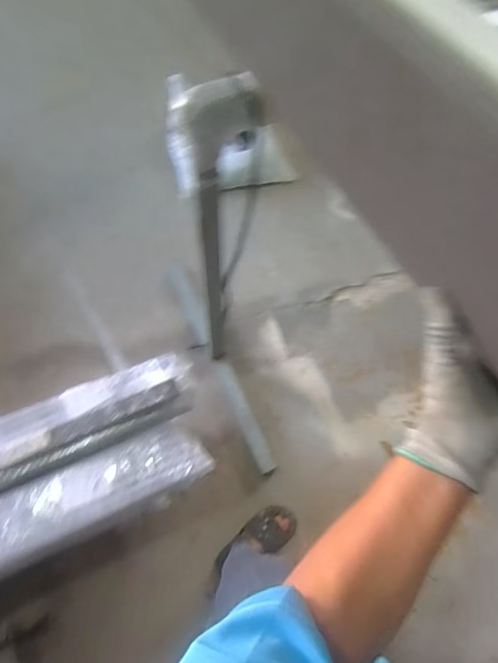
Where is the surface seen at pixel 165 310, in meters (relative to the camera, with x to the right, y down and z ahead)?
(-0.280, -0.070, 1.430)

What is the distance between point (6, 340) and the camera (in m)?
1.376

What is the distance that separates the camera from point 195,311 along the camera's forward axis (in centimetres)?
142.9

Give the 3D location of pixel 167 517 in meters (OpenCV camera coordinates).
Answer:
(-0.225, 0.515, 1.184)

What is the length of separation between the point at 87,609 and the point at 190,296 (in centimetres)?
92.7

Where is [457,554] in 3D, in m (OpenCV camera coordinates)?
(0.550, 0.590, 1.128)

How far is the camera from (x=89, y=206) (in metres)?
1.568

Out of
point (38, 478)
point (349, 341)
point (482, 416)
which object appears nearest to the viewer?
point (482, 416)

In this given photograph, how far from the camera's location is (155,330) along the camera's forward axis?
55.89 inches

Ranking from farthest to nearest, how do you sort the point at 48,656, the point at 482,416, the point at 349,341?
the point at 349,341
the point at 48,656
the point at 482,416

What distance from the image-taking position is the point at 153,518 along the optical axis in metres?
1.170

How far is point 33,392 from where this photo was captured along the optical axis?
4.453 feet

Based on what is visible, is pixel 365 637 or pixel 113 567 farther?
pixel 113 567

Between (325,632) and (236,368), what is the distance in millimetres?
1074

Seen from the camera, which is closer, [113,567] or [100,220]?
[113,567]

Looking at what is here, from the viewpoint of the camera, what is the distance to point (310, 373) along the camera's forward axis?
4.619 ft

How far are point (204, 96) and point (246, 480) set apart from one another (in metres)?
1.011

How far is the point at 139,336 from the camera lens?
1415 millimetres

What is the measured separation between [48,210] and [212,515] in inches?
46.02

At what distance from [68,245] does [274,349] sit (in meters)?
0.814

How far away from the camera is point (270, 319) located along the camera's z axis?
1.470 meters

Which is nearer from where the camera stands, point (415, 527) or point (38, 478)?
point (415, 527)

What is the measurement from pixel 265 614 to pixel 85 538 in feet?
3.279
